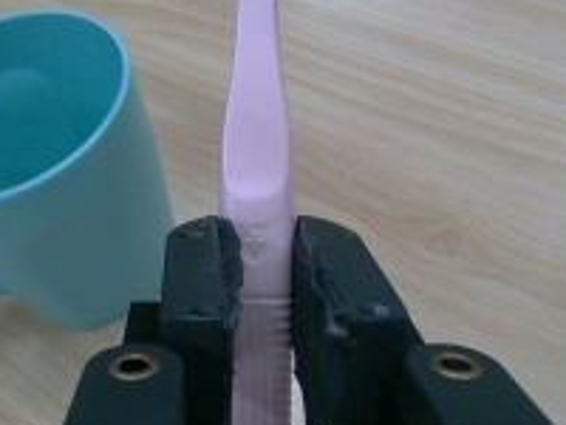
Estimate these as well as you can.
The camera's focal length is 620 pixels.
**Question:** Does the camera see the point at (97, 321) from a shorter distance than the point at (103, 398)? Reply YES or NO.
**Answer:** NO

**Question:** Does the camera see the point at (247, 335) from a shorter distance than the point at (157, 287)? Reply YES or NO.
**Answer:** YES

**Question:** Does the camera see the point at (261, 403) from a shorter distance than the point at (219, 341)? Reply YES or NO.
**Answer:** NO

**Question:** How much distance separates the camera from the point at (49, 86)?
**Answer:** 23.3cm

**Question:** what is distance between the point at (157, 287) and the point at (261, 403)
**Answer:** 16.3cm

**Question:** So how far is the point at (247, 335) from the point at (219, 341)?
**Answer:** 2.2cm

